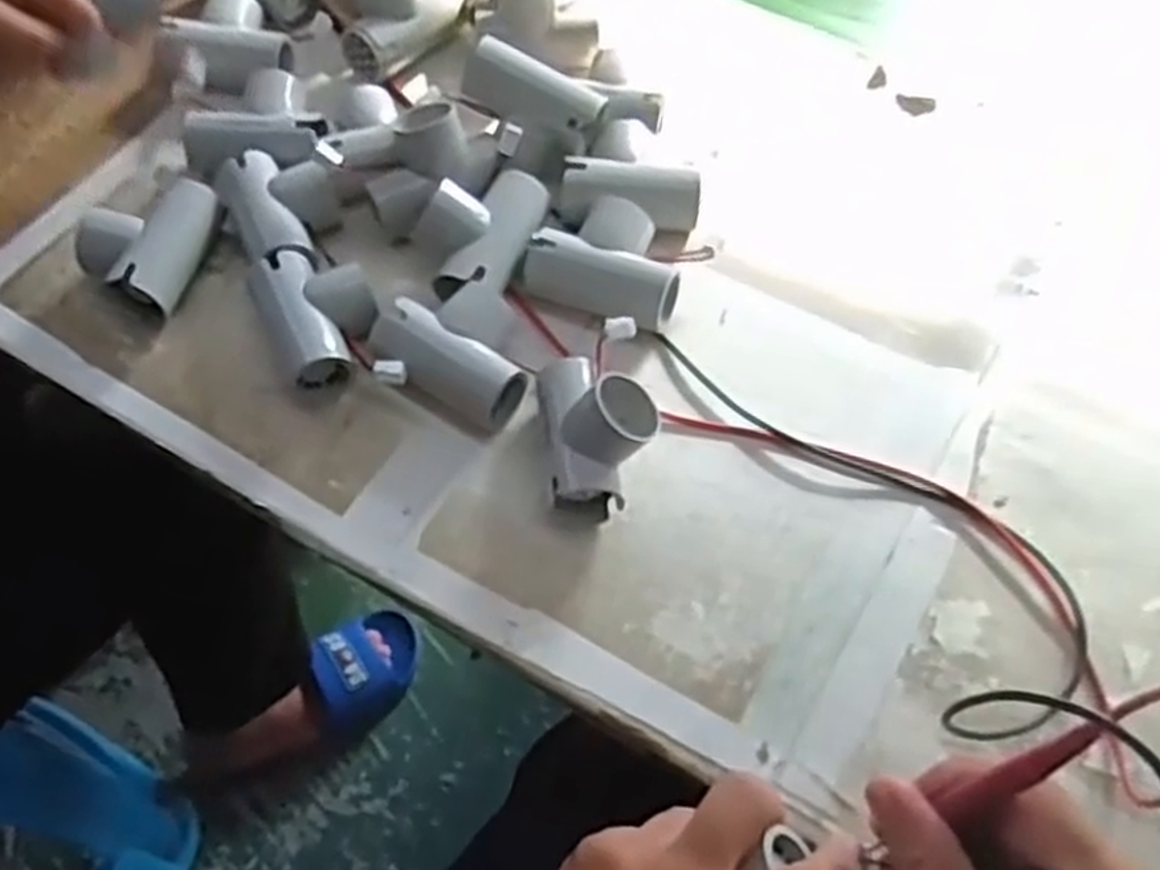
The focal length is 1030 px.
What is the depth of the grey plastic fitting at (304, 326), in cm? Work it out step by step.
Opposite edges: (298, 249), (298, 386)
Actual span: about 6.9 cm
Apparent span = 386 - 249 = 137 px
Depth = focal length * actual span / apparent span = 1030 * 6.9 / 137 = 51.9 cm
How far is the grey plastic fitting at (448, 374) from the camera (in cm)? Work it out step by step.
Opposite edges: (375, 319), (516, 410)
Actual span: about 8.1 cm
Apparent span = sqrt((516 - 375)^2 + (410 - 319)^2) = 168 px
Depth = focal length * actual span / apparent span = 1030 * 8.1 / 168 = 49.7 cm
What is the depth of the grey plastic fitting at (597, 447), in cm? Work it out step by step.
Opposite edges: (583, 358), (583, 509)
Actual span: about 7.0 cm
Apparent span = 509 - 358 = 151 px
Depth = focal length * actual span / apparent span = 1030 * 7.0 / 151 = 47.7 cm
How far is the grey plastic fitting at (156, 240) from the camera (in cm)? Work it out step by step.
Opposite edges: (197, 179), (130, 297)
Actual span: about 7.1 cm
Apparent span = sqrt((197 - 130)^2 + (297 - 179)^2) = 136 px
Depth = focal length * actual span / apparent span = 1030 * 7.1 / 136 = 53.8 cm
